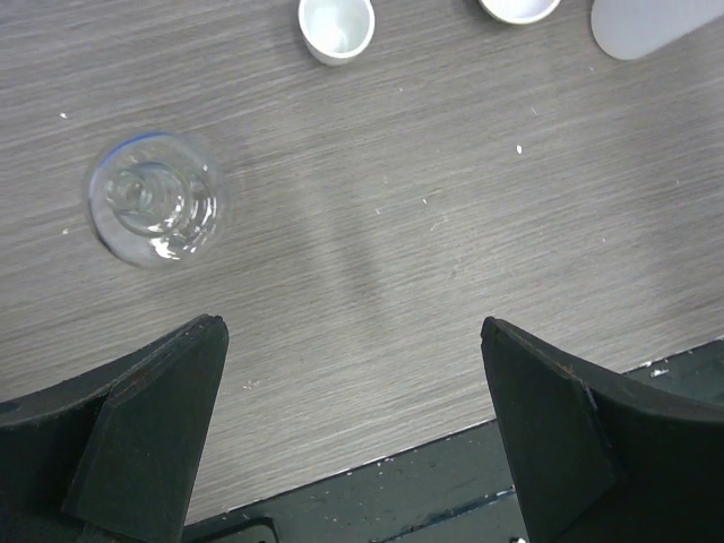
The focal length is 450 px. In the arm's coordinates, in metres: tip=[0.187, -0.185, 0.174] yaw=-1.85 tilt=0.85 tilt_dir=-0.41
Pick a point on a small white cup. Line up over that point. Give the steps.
Small white cup: at (337, 27)
Where the gripper would land: (320, 291)
Gap right in the image ≈ 0.009 m
Gap up in the image ≈ 0.170 m
Image right, in the arm's axes = (cos(yaw), sin(yaw)) = (cos(-1.85), sin(-1.85)) = (-0.276, -0.961)
Image up, in the arm's axes = (-sin(yaw), cos(yaw)) = (0.961, -0.276)
Move = gap right × image right + gap up × image up = 0.009 × (-0.276, -0.961) + 0.170 × (0.961, -0.276) = (0.161, -0.056) m
Goal = tip + move = (0.187, -0.185) + (0.161, -0.056) = (0.348, -0.241) m
Length of the move = √(0.161² + (-0.056)²) = 0.170 m
Lined up already (within 0.02 m)? 0.170 ≥ 0.02, so no
